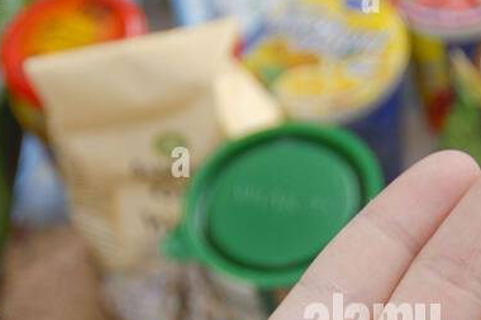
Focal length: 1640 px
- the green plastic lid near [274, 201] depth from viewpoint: 69.5 centimeters.
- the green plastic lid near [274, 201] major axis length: 9.7 centimeters.
